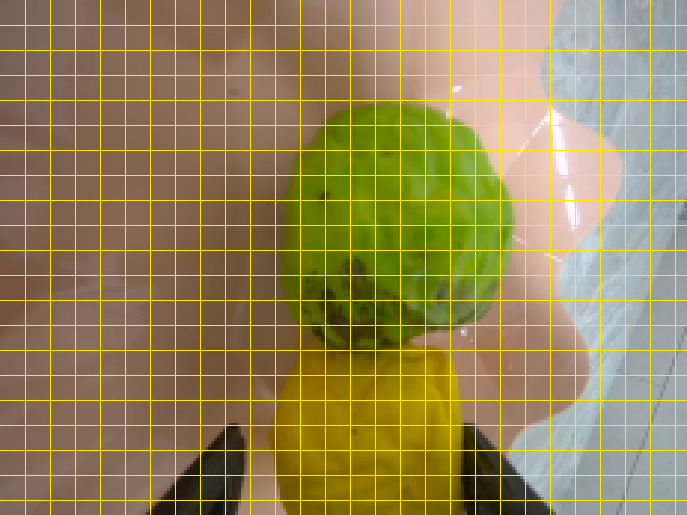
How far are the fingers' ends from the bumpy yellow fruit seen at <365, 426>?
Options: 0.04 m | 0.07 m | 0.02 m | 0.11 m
0.02 m
